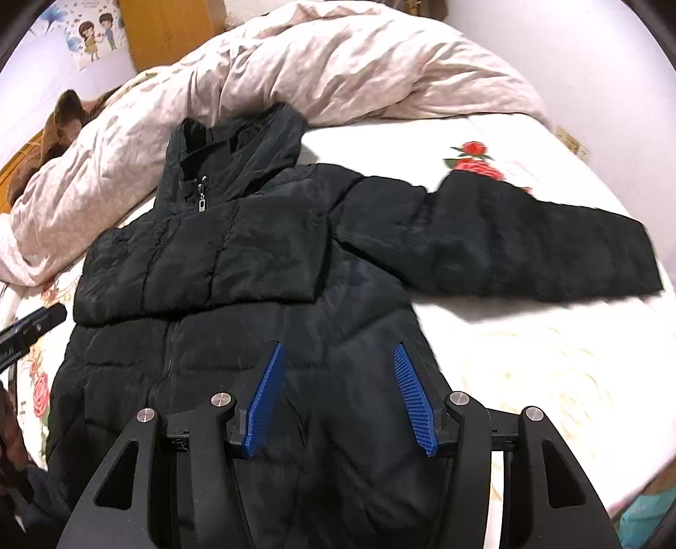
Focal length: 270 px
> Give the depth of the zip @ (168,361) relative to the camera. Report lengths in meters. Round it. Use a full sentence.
In camera coordinates, the zip @ (168,361) has a depth of 0.21 m.
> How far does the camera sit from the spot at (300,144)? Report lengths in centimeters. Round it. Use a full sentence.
Relative to the camera, the spot at (300,144) sits at a depth of 35 cm.
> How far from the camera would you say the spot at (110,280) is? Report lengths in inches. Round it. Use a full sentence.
Along the camera's viewing axis, the spot at (110,280) is 10 in out.
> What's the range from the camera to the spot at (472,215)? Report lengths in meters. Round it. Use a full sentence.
The range from the camera to the spot at (472,215) is 0.23 m.
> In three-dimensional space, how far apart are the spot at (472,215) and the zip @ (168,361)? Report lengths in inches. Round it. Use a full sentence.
The straight-line distance between the spot at (472,215) and the zip @ (168,361) is 13 in.
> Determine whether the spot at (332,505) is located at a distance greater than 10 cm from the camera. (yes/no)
Yes.
